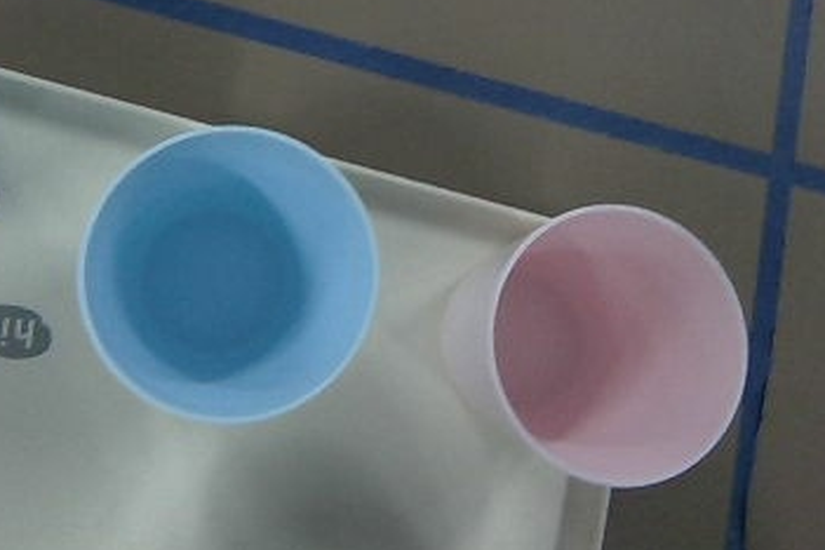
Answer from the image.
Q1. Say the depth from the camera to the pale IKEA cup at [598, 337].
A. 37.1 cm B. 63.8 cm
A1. A.

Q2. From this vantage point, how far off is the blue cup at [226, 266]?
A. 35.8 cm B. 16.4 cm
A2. A.

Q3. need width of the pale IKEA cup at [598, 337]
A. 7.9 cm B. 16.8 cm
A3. A.

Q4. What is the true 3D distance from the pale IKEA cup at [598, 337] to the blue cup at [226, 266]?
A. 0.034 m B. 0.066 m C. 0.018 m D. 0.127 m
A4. D.

